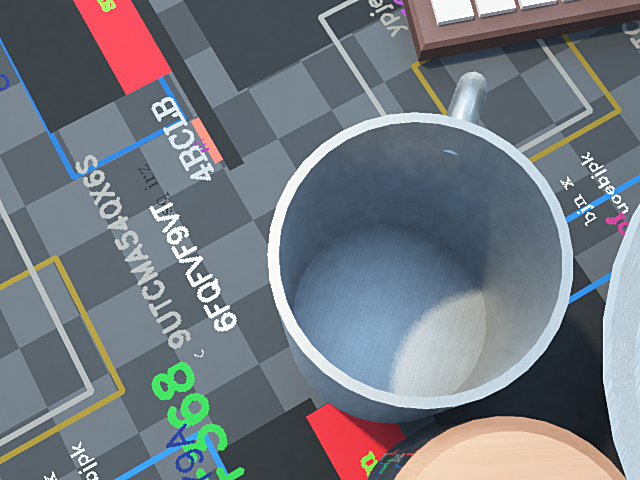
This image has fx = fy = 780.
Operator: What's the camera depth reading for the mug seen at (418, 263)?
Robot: 327 millimeters
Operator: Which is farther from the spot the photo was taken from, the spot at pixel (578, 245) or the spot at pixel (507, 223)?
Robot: the spot at pixel (578, 245)
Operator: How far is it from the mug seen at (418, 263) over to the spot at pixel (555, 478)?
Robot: 136 millimeters
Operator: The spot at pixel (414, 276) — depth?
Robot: 325 millimeters
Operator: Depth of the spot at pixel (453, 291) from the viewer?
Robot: 324 millimeters
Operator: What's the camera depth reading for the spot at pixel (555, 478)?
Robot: 203 millimeters
